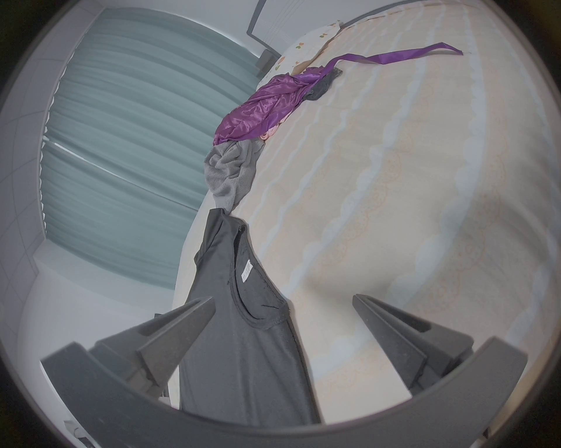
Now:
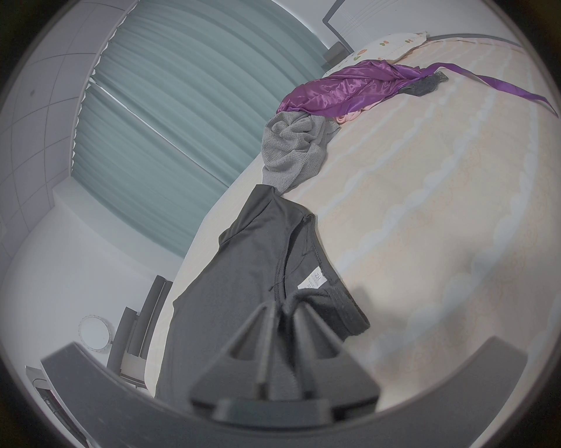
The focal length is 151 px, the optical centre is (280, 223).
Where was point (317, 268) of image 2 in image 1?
[248, 260]
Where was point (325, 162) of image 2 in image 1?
[253, 179]
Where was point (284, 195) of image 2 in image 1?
[231, 213]
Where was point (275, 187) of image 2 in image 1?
[223, 208]
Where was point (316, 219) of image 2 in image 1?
[248, 227]
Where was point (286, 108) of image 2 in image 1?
[218, 141]
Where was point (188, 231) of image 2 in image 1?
[172, 263]
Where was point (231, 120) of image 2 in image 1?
[184, 147]
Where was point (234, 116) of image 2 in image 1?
[186, 143]
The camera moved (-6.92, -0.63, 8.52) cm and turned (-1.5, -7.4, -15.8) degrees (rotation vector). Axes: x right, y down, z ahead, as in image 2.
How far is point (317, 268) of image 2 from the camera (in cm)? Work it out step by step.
Match in image 1: (248, 260)
Lens distortion: small
With the camera's turn undone = (248, 260) rotated by (1.5, 7.4, 15.8) degrees = (260, 248)
Parallax in x = 260 - 317 = -57 px
Pixels from centre = 260 - 280 = -20 px
Depth = (focal length * move right - pixels from centre * move ahead) / parallax = (151 * (-6.92) - (-20) * 8.52) / (-57) = (-1044.92 - (-170.4)) / (-57) = -874.52 / (-57) = 15.3 cm
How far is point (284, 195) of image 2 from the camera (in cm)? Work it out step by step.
Match in image 1: (231, 213)
Lens distortion: small
With the camera's turn undone = (231, 213) rotated by (1.5, 7.4, 15.8) degrees = (256, 199)
Parallax in x = 256 - 284 = -28 px
Pixels from centre = 256 - 280 = -24 px
Depth = (focal length * move right - pixels from centre * move ahead) / parallax = (151 * (-6.92) - (-24) * 8.52) / (-28) = (-1044.92 - (-204.48)) / (-28) = -840.44 / (-28) = 30.0 cm
